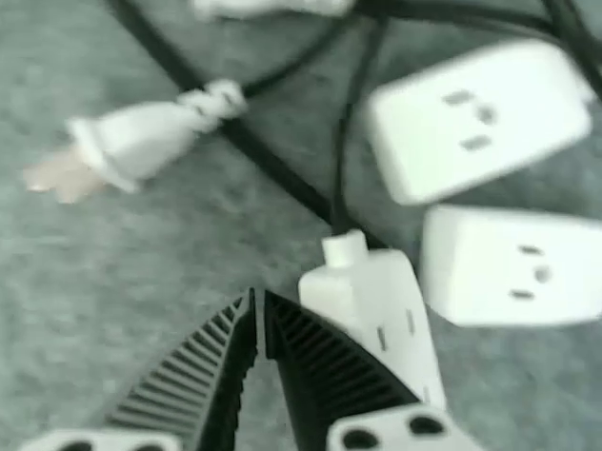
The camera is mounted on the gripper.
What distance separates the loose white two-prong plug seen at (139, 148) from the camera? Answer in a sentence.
The depth is 10 centimetres.
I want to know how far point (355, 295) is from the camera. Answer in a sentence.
That's 11 centimetres.
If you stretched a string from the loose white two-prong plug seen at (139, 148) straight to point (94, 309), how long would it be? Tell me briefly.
Just about 5 centimetres.
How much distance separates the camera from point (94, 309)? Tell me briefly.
Depth: 12 centimetres.
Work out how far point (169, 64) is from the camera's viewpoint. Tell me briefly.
11 centimetres, roughly.
